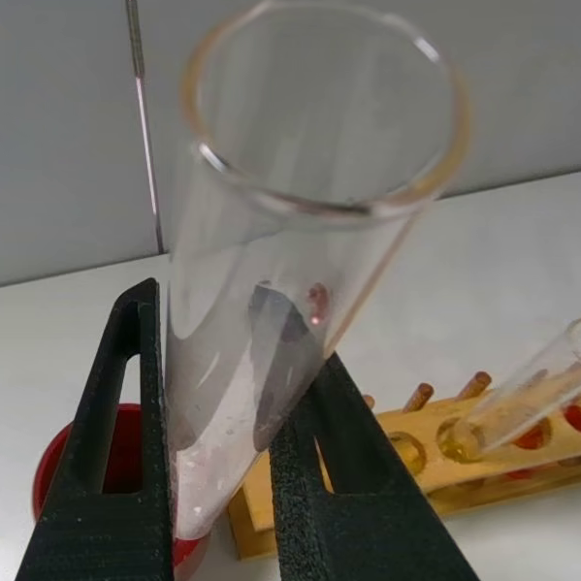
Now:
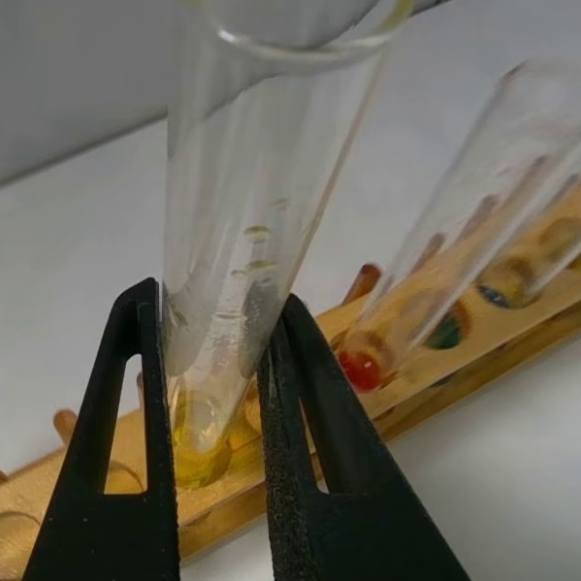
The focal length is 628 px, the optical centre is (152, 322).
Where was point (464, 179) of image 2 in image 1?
out of view
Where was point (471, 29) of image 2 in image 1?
out of view
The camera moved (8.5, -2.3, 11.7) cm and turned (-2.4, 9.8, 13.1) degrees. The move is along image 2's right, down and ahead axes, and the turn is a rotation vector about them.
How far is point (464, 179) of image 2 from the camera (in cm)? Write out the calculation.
Same point in image 1: out of view, so can't triangulate
Depth by eye ≈ 12.3 cm
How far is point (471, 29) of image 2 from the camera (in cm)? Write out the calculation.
Same point in image 1: out of view, so can't triangulate
Depth by eye ≈ 37.7 cm
